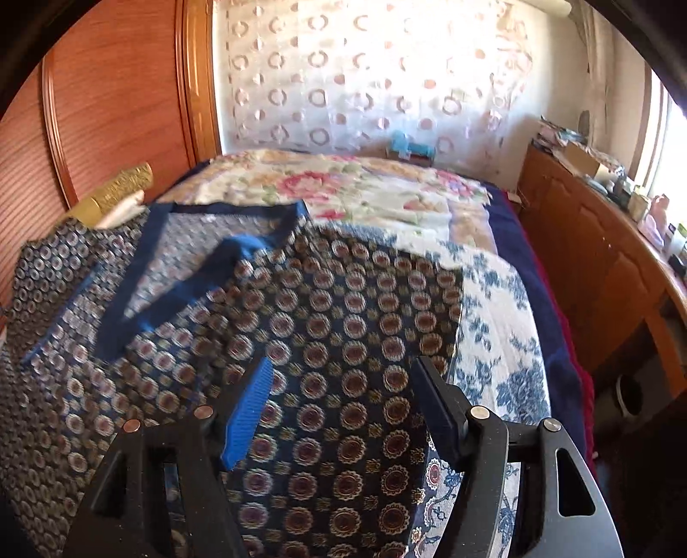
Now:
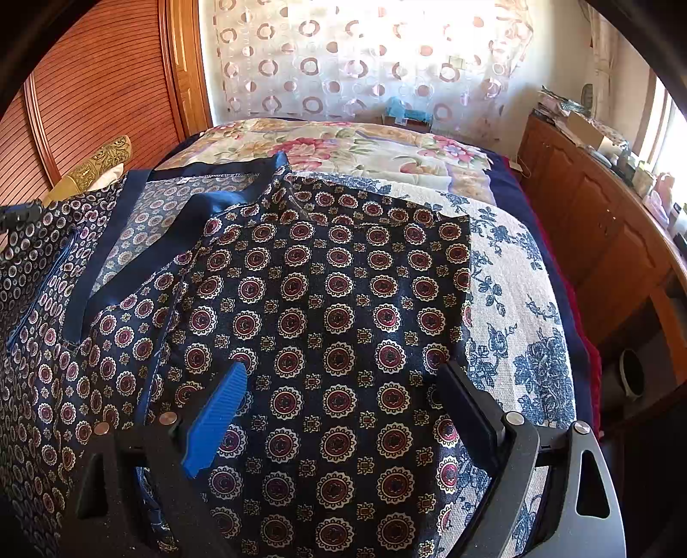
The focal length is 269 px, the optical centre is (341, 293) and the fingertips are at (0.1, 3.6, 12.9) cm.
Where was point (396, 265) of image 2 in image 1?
[401, 306]
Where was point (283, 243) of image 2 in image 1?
[308, 288]
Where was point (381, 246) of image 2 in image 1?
[389, 291]
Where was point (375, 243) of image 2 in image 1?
[384, 288]
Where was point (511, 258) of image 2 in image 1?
[499, 300]
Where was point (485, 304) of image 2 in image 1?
[474, 341]
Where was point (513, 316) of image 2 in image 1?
[497, 350]
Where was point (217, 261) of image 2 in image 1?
[252, 301]
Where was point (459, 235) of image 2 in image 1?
[453, 282]
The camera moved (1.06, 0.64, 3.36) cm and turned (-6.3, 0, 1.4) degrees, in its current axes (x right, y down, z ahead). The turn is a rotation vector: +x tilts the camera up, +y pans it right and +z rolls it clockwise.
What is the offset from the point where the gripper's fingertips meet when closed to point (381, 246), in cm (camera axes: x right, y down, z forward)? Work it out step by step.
Match in image 1: (389, 291)
Lens distortion: too large to triangulate
Depth by eye ≈ 14.6 cm
Right of the camera = (x − centre x) × depth / focal length = (381 − 341) × 14.6 / 269 = 2.2 cm
Down from the camera = (y − centre y) × depth / focal length = (246 − 293) × 14.6 / 269 = -2.6 cm
From the fingertips = (right, down, depth) − fingertips = (2.2, -2.6, 14.6) − (0.1, 3.6, 12.9) = (2.1, -6.2, 1.7) cm
Would closing now pinch that exact spot? no
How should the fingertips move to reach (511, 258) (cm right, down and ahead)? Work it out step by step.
Match in image 1: (499, 300)
Lens distortion: too large to triangulate
Depth by eye ≈ 16.6 cm
Right of the camera ≈ 12.4 cm
Down from the camera ≈ -2.6 cm
From the fingertips = (right, down, depth) − fingertips = (12.4, -2.6, 16.6) − (0.1, 3.6, 12.9) = (12.3, -6.2, 3.7) cm
Would closing now pinch that exact spot? no
